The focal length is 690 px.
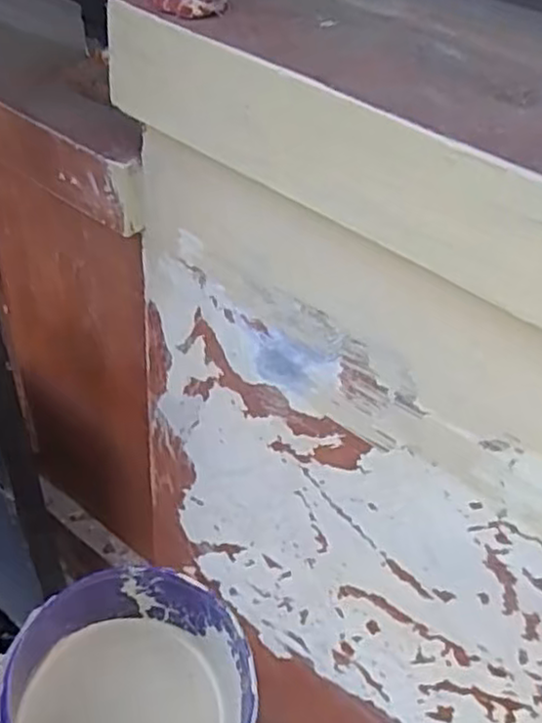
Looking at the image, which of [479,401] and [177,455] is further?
[177,455]

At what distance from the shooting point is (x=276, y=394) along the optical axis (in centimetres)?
61.7

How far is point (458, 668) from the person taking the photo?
28.01 inches

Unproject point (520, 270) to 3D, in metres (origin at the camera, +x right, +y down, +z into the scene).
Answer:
(0.131, -0.050, 0.372)

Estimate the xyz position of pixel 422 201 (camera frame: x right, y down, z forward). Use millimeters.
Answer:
(83, -88, 377)

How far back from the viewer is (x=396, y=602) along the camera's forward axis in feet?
2.329

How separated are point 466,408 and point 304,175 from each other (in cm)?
19.5

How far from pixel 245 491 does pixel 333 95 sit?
1.620 ft

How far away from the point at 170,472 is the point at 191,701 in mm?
464

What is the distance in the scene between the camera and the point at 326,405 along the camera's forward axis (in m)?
0.582

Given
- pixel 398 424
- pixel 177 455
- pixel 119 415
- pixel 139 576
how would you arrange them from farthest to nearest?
pixel 119 415 > pixel 177 455 > pixel 398 424 > pixel 139 576

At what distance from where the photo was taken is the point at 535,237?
354mm

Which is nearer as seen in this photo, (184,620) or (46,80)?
(184,620)

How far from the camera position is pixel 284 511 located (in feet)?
2.421

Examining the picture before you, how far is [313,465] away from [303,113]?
1.152ft

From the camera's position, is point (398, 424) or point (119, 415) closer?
point (398, 424)

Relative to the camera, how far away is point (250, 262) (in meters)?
0.522

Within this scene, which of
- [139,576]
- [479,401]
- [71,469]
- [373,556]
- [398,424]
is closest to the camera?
[139,576]

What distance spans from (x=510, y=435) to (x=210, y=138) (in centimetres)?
28.0

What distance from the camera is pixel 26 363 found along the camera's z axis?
969 millimetres

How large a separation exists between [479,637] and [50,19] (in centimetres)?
68.8

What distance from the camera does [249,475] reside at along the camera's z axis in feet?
2.425

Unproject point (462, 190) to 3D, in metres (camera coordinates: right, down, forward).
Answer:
(0.099, -0.090, 0.358)
